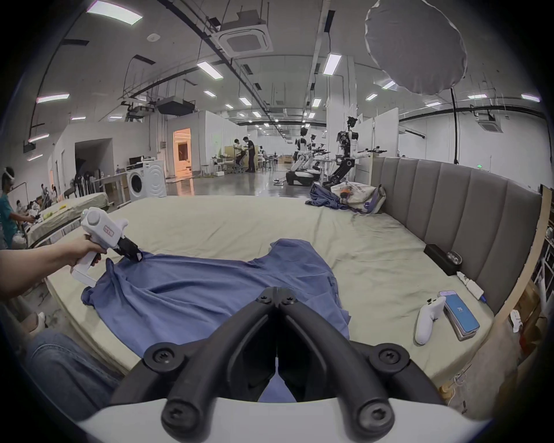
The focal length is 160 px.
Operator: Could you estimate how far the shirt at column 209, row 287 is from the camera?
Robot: 13.2 inches or so.
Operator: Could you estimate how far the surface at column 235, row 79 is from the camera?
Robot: 189.1 inches or so.
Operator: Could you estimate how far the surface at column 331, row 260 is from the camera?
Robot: 17.7 inches or so.
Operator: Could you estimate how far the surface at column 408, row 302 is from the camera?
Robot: 10.8 inches or so.
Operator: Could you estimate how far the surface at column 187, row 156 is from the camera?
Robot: 249.0 inches or so.
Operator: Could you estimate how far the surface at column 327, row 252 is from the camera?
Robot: 19.2 inches or so.
